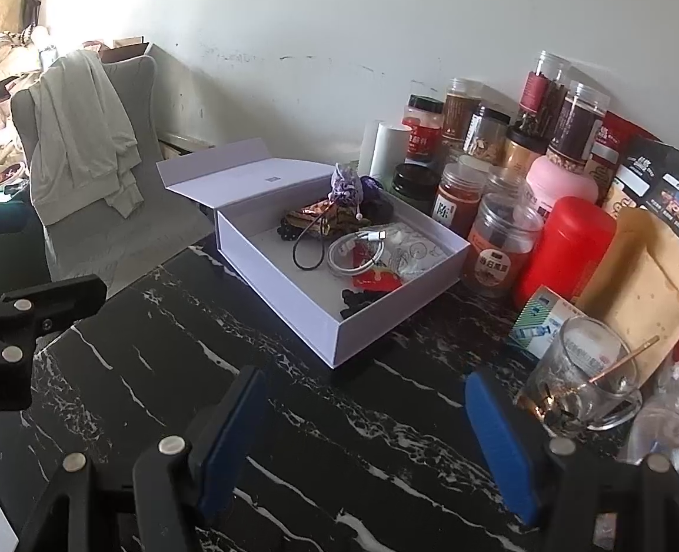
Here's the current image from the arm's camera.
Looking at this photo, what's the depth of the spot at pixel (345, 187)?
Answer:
Around 0.445 m
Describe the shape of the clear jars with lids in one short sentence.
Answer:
The clear jars are roughly cylindrical.
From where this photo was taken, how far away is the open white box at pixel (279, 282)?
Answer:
Around 0.352 m
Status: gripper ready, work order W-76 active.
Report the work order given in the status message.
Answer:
Work order W-76.
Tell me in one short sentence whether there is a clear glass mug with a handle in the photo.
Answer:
Yes, there is a clear glass mug with a handle on the right.
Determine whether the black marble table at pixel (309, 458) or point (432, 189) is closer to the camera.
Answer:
The black marble table at pixel (309, 458)
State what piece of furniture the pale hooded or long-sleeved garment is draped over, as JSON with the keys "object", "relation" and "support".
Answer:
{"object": "pale garment", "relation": "on", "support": "chair"}
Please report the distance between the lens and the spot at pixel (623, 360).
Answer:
Around 0.242 m
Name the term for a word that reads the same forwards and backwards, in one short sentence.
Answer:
Such a word is called a palindrome.
